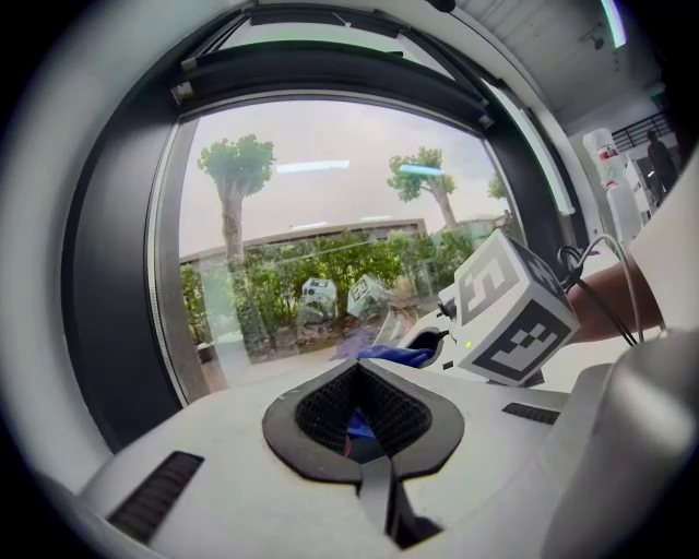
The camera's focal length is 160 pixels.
The spot at pixel (331, 212) is at a depth of 0.29 m.
A string stretched from the spot at pixel (331, 212) to the spot at pixel (470, 343) would measure 0.29 m.
Looking through the camera, the spot at pixel (429, 204) is about 0.33 m away.
The distance between the camera and the spot at pixel (481, 346) comes out to 0.08 m.
